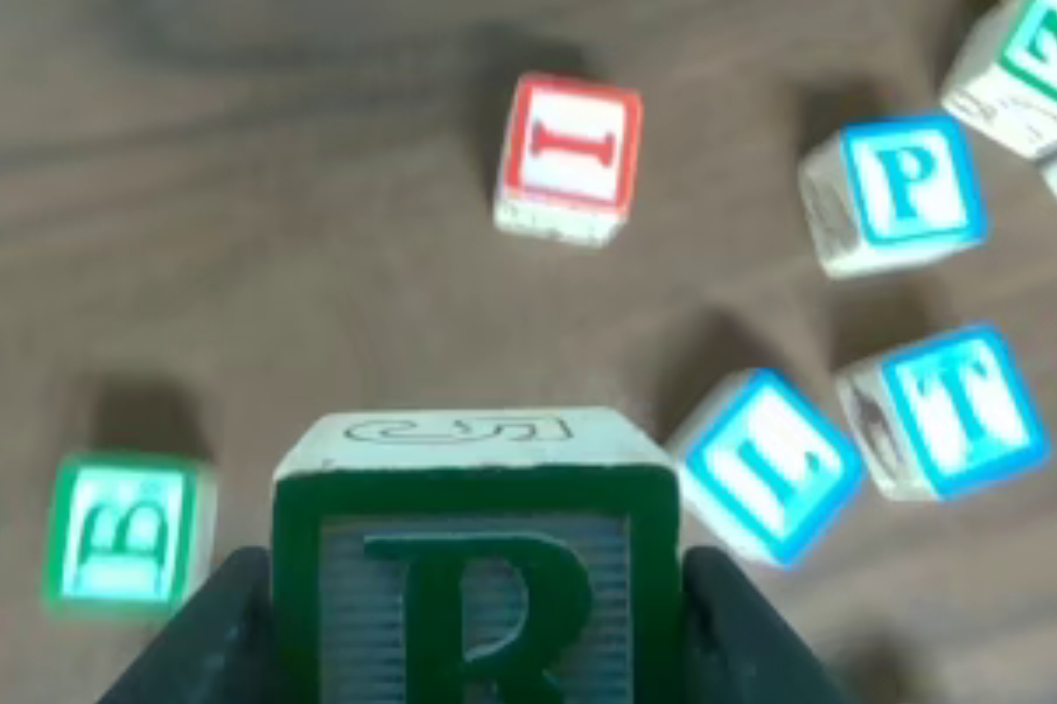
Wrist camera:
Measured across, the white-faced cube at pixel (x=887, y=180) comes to 4.0cm.
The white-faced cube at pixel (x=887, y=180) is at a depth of 26.6cm.
